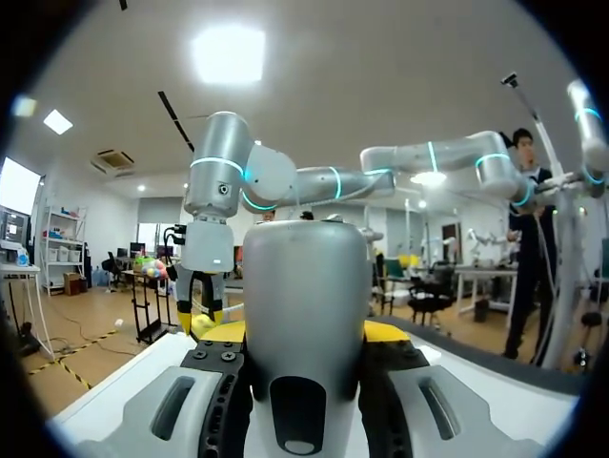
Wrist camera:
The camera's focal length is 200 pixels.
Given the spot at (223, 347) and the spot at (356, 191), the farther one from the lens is the spot at (356, 191).
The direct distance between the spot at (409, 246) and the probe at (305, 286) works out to 512.7 centimeters.
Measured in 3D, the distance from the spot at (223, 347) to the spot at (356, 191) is 51.1 centimeters.
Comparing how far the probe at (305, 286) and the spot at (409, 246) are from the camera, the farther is the spot at (409, 246).
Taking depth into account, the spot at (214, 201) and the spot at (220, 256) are 8.2 centimeters apart.
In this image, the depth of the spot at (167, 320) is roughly 200.1 centimeters.
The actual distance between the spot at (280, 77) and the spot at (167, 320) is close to 313.9 centimeters.
